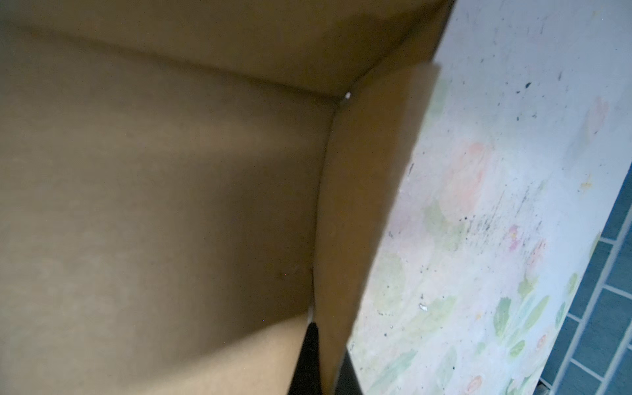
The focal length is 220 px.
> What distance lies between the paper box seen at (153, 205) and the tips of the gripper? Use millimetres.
77 millimetres
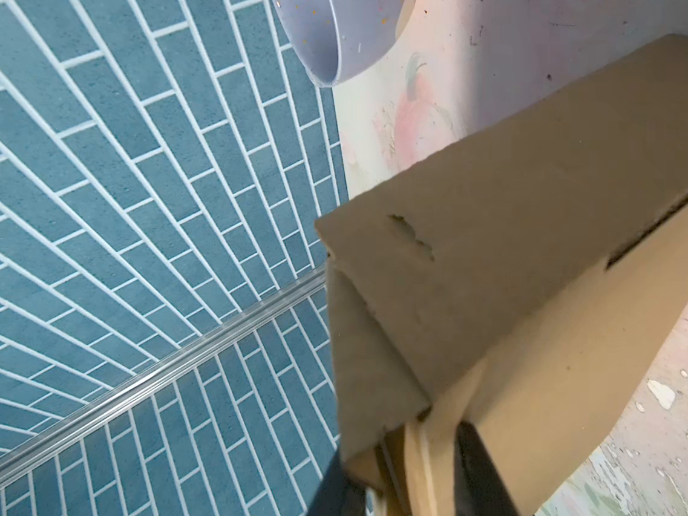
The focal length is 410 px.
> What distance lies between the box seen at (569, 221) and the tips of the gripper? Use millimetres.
61 millimetres
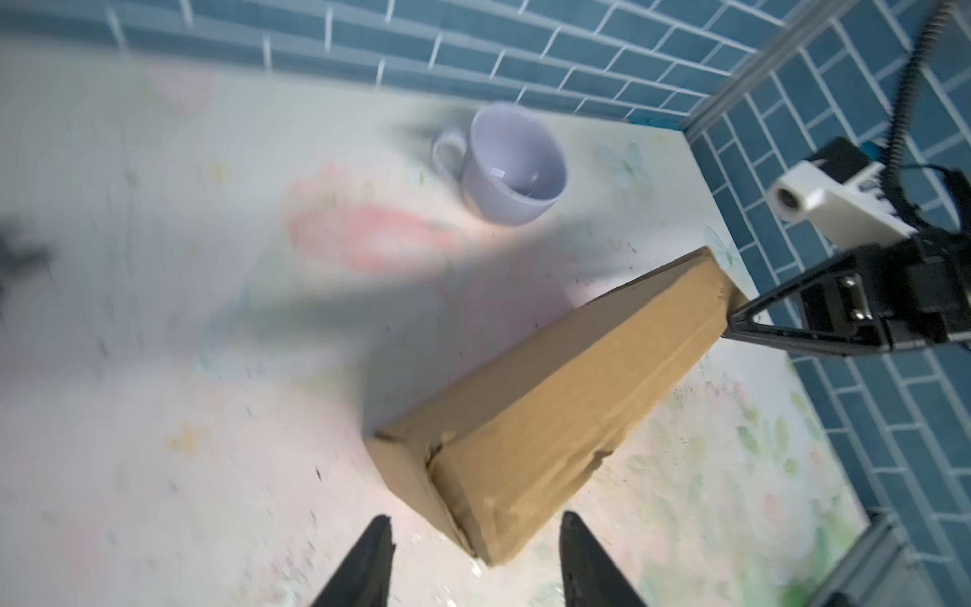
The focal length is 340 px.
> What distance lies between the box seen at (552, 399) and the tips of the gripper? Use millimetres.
89 millimetres
